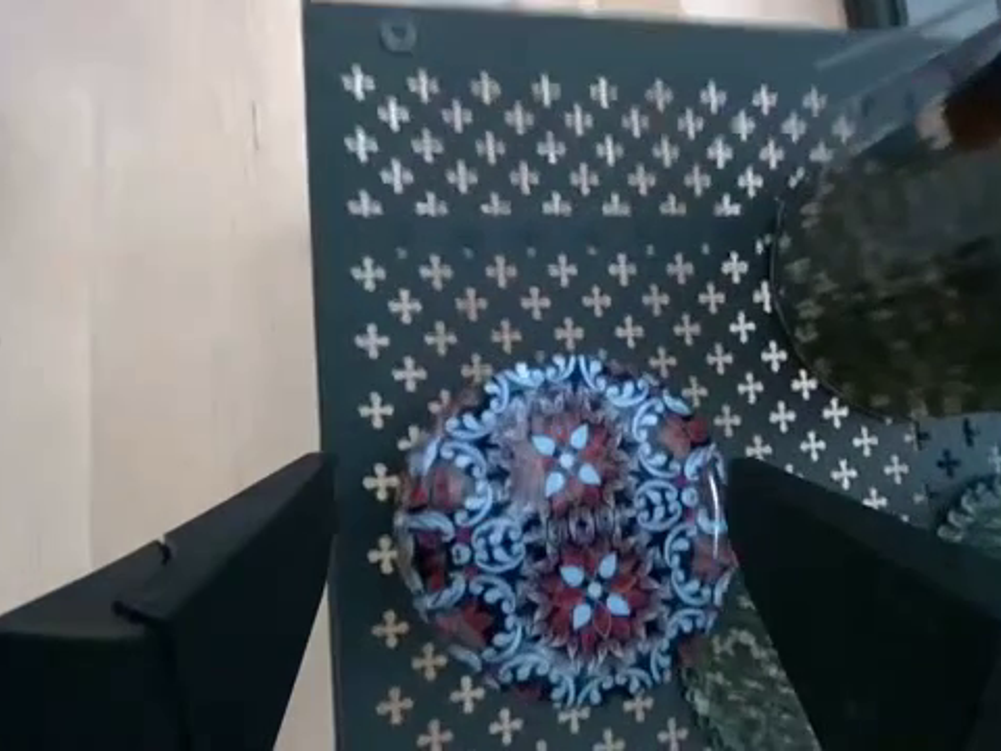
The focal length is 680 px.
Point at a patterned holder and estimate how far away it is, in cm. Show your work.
Pixel: (564, 530)
Endpoints: (541, 364), (582, 705)
Size in pixels = sqrt((582 - 541)^2 + (705 - 364)^2) = 343 px
True size ≈ 6.0 cm
Depth = focal length * true size / size in pixels = 680 * 6.0 / 343 = 11.9 cm
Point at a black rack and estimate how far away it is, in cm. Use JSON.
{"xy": [434, 230], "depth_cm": 16.4}
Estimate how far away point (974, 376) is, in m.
0.146
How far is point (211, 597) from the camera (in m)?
0.066
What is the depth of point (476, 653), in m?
0.115
